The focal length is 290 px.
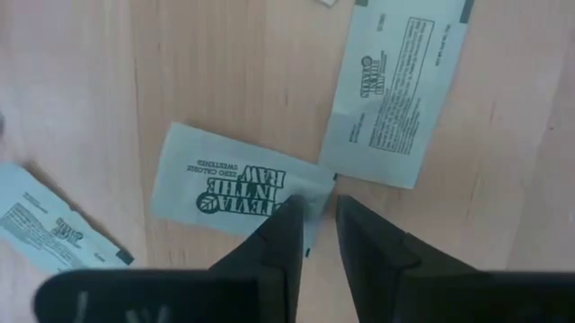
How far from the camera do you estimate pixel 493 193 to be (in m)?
0.083

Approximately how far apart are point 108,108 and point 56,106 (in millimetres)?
16

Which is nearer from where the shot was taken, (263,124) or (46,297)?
(46,297)

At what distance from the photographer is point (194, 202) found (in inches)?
3.59

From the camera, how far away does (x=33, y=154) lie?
91mm

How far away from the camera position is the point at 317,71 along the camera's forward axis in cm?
7.7

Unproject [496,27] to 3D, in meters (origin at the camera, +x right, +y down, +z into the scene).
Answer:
(0.051, -0.033, 0.070)

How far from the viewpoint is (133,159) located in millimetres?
88

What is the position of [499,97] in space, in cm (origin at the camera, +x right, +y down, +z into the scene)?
(5.5, -1.7, 7.5)

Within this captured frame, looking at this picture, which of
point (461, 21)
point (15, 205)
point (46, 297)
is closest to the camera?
point (46, 297)

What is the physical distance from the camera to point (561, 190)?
81 millimetres

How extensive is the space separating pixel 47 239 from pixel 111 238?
0.078 ft

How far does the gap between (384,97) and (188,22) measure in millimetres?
55

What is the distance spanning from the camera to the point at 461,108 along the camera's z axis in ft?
0.251

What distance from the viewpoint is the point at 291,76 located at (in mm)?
78

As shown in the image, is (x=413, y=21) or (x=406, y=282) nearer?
(x=406, y=282)

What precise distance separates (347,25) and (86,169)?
8.7 centimetres

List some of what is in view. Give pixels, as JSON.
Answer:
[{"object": "packet", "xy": [234, 183]}]
